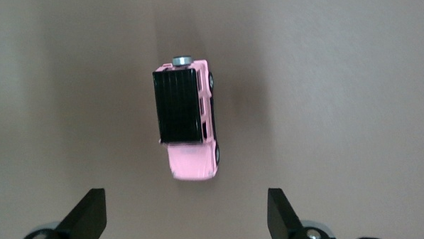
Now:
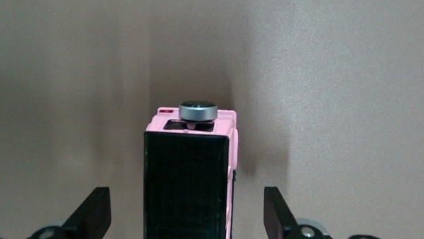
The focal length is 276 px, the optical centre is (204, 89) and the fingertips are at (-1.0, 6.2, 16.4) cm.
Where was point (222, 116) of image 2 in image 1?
[197, 62]
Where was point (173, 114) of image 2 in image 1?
[170, 65]
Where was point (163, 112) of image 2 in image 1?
[165, 66]
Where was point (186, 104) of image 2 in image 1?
[175, 57]
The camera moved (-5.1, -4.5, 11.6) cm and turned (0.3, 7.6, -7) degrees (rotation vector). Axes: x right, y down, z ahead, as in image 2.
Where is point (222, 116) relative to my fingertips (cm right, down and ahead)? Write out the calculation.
In image 1: (197, 62)
Lens distortion: small
Corrected for the turn = (197, 62) rotated by (-0.3, -7.6, 7) degrees = (163, 60)
Disparity in x = 163 - 222 = -59 px
Pixels from centre = 163 - 204 = -41 px
Depth = (focal length * move right - pixels from centre * move ahead) / disparity = (276 * (-5.1) - (-41) * 11.6) / (-59) = (-1407.6 - (-475.6)) / (-59) = -932 / (-59) = 15.8 cm
Right of the camera = (x - centre x) * depth / focal length = (222 - 204) * 15.8 / 276 = 1.0 cm
Down from the camera = (y - centre y) * depth / focal length = (116 - 89) * 15.8 / 276 = 1.5 cm
Offset = (right, down, depth) - fingertips = (1.0, 1.5, 15.8) - (-1.0, 6.2, 16.4) = (2.0, -4.7, -0.6) cm
Would the fingertips close on that exact spot? no
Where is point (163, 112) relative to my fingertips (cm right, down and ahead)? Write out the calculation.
In image 1: (165, 66)
Lens distortion: small
Corrected for the turn = (165, 66) rotated by (-0.3, -7.6, 7) degrees = (130, 60)
Disparity in y = 60 - 112 = -52 px
Pixels from centre = 60 - 89 = -29 px
Depth = (focal length * move down - pixels from centre * move ahead) / disparity = (276 * (-4.5) - (-29) * 11.6) / (-52) = (-1242 - (-336.4)) / (-52) = -905.6 / (-52) = 17.4 cm
Right of the camera = (x - centre x) * depth / focal length = (163 - 204) * 17.4 / 276 = -2.6 cm
Down from the camera = (y - centre y) * depth / focal length = (112 - 89) * 17.4 / 276 = 1.4 cm
Offset = (right, down, depth) - fingertips = (-2.6, 1.4, 17.4) - (-1.0, 6.2, 16.4) = (-1.6, -4.8, 1.0) cm
Would the fingertips close on that exact spot? no
